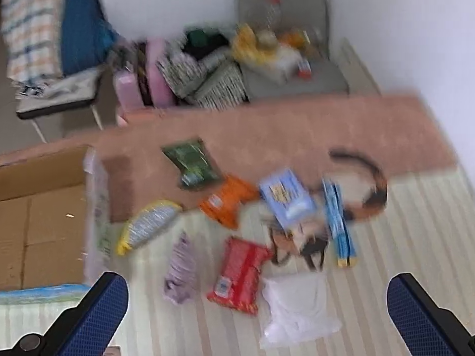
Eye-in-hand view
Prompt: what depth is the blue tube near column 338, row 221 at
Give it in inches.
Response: 21.1 in

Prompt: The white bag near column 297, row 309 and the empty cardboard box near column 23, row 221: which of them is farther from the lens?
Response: the empty cardboard box

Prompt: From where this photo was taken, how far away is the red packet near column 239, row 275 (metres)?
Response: 0.478 m

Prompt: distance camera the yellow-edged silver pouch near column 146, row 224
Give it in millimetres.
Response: 503 mm

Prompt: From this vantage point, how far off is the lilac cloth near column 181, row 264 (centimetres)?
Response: 47.5 cm

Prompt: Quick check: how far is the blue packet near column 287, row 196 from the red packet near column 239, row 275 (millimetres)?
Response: 161 mm

